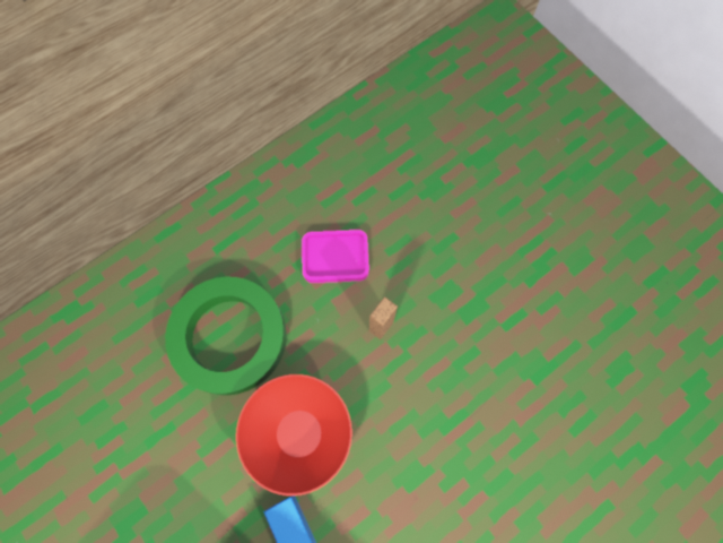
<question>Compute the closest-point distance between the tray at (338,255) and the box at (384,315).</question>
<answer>4 cm</answer>
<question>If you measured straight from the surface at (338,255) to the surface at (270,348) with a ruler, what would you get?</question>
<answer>12 cm</answer>
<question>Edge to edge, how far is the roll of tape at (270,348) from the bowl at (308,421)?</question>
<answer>2 cm</answer>
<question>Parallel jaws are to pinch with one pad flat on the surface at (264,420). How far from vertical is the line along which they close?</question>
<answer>50°</answer>
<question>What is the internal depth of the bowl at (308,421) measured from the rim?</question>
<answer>4 cm</answer>
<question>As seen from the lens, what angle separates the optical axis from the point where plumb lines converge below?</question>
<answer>17°</answer>
